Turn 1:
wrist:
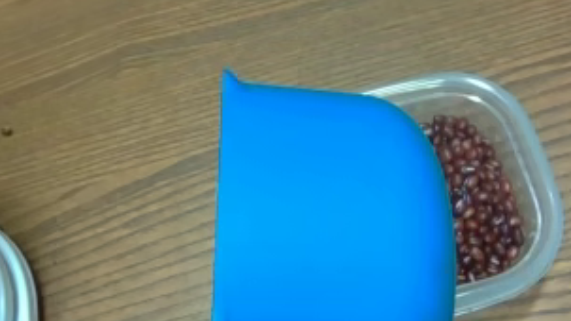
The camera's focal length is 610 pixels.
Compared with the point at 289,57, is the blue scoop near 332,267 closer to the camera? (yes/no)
Yes.
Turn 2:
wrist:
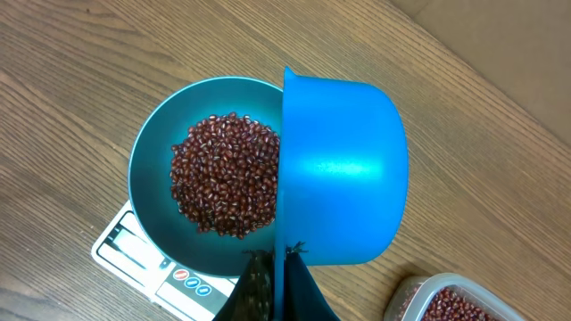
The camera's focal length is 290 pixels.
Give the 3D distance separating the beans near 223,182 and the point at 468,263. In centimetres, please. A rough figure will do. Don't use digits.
Thirty-four centimetres.
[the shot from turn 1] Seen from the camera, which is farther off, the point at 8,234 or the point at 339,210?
The point at 8,234.
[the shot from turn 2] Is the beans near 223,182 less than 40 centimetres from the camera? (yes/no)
Yes.
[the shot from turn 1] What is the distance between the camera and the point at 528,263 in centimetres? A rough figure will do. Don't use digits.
Twenty-eight centimetres.
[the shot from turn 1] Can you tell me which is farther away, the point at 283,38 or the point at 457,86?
The point at 283,38.
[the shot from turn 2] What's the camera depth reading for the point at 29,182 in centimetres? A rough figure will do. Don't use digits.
Thirty centimetres.
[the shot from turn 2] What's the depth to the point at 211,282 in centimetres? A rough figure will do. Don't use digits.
Thirty centimetres.
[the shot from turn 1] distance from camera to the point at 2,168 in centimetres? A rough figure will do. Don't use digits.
Forty-three centimetres.
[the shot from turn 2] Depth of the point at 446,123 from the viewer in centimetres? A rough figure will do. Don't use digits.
Forty centimetres.
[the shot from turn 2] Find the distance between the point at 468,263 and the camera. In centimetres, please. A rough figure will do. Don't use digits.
Thirty-eight centimetres.
